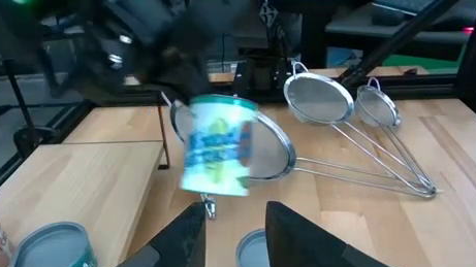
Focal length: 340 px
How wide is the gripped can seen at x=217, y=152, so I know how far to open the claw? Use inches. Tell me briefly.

The breadth of the gripped can seen at x=217, y=152 is about 2.2 inches.

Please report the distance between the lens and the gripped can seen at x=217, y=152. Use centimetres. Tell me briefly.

The estimated depth of the gripped can seen at x=217, y=152 from the camera is 27.8 centimetres.

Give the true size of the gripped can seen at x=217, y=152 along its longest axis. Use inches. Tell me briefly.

Judging from the image, the gripped can seen at x=217, y=152 is about 3.2 inches long.

